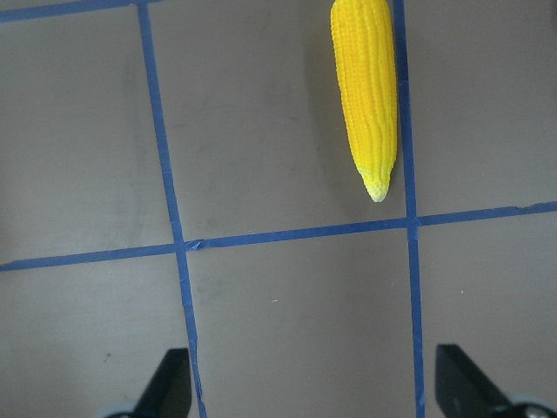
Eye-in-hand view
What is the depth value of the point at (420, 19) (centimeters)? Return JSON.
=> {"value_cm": 36.6}
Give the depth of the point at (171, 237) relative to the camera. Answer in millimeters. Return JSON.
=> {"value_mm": 403}
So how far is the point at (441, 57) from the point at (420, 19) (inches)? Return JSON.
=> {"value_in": 1.6}
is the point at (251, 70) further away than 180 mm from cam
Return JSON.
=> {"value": true}
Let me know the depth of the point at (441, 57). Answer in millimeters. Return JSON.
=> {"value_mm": 372}
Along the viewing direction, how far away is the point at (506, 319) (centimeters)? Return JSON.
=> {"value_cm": 42.0}
